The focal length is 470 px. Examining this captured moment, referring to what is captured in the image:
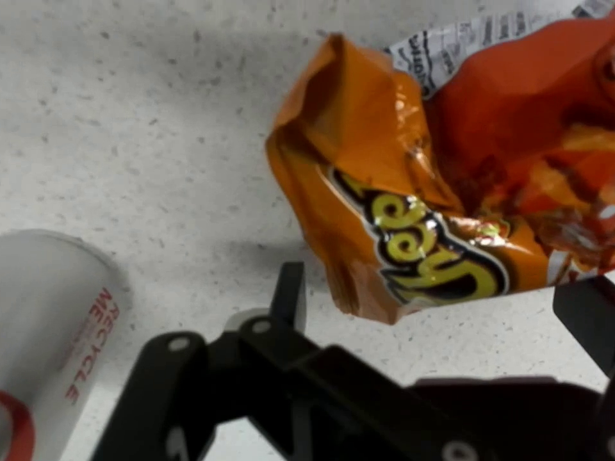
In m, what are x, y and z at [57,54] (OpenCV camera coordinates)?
(-0.071, -0.051, 0.141)

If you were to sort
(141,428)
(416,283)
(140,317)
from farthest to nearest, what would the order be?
(140,317)
(416,283)
(141,428)

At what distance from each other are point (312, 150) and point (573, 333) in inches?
4.19

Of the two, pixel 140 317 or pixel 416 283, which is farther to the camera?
pixel 140 317

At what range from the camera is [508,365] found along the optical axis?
0.214 metres

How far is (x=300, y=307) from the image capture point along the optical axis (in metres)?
0.139

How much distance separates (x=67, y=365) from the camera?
0.481 feet

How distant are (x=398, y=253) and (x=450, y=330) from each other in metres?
0.109

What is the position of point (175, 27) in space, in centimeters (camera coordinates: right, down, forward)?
(-3.6, -5.7, 13.4)

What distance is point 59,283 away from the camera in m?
0.159

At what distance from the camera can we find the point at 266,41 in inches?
5.32

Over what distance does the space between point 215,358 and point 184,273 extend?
7.8cm

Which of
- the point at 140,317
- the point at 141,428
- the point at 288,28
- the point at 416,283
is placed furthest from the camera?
the point at 140,317

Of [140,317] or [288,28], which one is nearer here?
[288,28]

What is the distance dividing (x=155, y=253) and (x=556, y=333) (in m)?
0.172

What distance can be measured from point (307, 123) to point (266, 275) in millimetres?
95

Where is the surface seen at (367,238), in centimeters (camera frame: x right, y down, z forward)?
(1.4, 0.2, 10.8)

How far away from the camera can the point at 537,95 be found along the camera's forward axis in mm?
95

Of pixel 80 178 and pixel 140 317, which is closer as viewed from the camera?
pixel 80 178

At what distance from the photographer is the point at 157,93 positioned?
0.146 meters

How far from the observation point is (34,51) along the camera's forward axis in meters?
0.141

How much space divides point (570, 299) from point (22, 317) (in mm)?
168

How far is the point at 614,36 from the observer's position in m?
0.088
